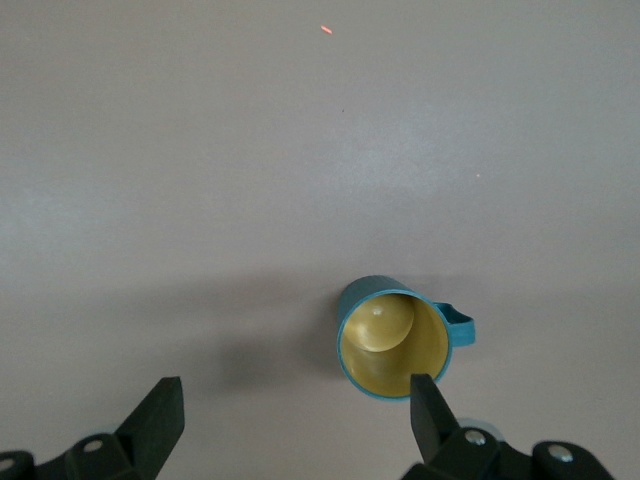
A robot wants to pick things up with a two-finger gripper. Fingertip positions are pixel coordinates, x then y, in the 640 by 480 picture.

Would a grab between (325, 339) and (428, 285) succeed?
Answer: Yes

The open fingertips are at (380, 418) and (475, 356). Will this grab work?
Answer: No

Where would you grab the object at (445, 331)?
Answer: [[381, 279], [406, 389]]

